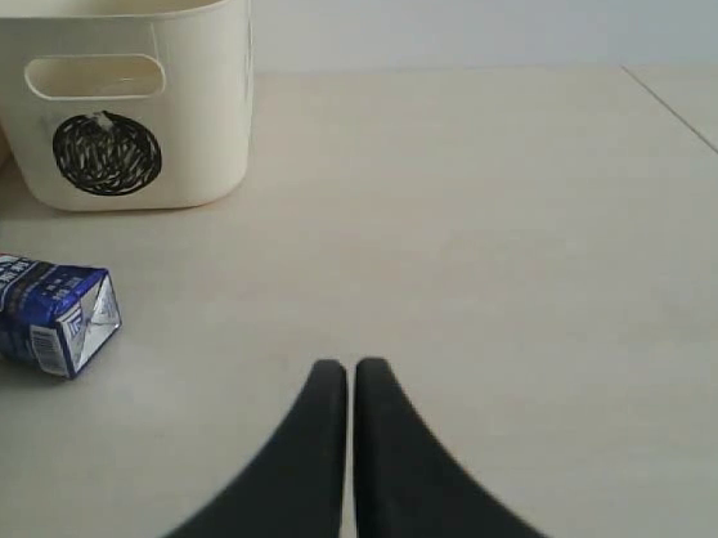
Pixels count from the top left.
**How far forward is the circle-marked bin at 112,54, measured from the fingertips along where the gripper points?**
The fingertips would draw even with the circle-marked bin at 112,54 after a forward move of 29.4 cm.

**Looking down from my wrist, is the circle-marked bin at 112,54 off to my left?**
yes

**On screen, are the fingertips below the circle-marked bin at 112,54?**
Yes.

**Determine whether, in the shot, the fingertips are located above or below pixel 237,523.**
The fingertips appear above pixel 237,523 in the shot.

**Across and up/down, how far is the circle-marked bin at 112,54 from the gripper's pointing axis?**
The sideways and vertical offset from the gripper's axis to the circle-marked bin at 112,54 is 14.2 cm left and 3.9 cm up.

